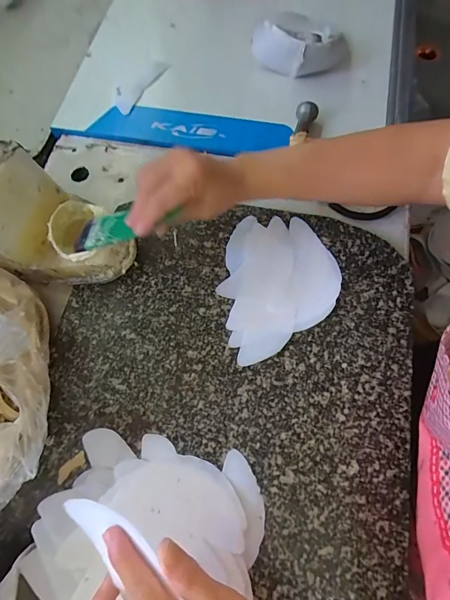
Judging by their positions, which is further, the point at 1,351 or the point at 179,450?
the point at 179,450

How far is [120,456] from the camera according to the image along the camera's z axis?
331 mm

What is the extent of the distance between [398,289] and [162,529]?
33.9 cm

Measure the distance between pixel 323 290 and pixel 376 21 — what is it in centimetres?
66.6

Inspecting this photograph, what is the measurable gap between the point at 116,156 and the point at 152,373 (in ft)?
1.060

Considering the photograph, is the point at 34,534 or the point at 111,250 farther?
the point at 111,250

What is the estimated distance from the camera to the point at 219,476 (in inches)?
12.71

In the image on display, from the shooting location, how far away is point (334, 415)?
34.2 centimetres

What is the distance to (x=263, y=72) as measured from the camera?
21.33 inches

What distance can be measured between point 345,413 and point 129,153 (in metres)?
0.442

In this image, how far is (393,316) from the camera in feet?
1.233

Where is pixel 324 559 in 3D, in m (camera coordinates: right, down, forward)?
(0.087, 0.227, 0.297)

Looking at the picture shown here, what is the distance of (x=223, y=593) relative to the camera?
0.683 ft

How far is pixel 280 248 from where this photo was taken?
1.335ft

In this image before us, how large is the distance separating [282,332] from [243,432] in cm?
11.0

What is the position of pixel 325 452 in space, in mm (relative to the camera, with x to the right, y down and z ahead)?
(97, 148, 330)

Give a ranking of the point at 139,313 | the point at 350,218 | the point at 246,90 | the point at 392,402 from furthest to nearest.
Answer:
the point at 246,90
the point at 350,218
the point at 139,313
the point at 392,402

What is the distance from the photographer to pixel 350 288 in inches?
15.35

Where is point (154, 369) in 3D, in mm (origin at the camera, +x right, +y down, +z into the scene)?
(-76, 74, 365)

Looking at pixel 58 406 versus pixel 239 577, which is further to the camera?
pixel 58 406

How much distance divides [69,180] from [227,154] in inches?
8.93

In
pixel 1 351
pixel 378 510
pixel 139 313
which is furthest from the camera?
pixel 139 313

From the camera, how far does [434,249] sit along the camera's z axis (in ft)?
2.578
